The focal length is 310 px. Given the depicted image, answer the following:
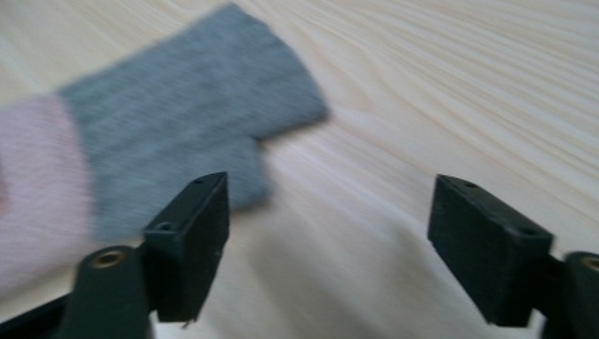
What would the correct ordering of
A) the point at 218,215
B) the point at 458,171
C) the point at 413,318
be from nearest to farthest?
the point at 218,215
the point at 413,318
the point at 458,171

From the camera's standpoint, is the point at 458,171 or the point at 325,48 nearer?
the point at 458,171

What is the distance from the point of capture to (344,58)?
0.519 feet

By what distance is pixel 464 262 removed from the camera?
78mm

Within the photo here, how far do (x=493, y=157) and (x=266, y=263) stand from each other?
0.104 metres

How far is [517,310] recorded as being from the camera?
0.215ft

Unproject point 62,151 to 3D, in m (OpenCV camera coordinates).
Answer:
(-0.096, -0.007, 0.123)

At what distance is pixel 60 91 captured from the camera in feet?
0.466

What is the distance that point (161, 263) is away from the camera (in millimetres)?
63

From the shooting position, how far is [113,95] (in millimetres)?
139

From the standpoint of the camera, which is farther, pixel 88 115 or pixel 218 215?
pixel 88 115

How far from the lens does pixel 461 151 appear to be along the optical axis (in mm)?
132

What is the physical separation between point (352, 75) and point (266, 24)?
5.9 cm

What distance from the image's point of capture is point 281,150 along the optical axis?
137 millimetres

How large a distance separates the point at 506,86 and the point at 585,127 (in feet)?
0.118

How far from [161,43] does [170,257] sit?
0.136 meters

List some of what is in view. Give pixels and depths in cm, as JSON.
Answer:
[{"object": "glove", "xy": [175, 127], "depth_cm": 13.5}]

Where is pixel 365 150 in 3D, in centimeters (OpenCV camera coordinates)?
(2.9, -0.8, 13.5)
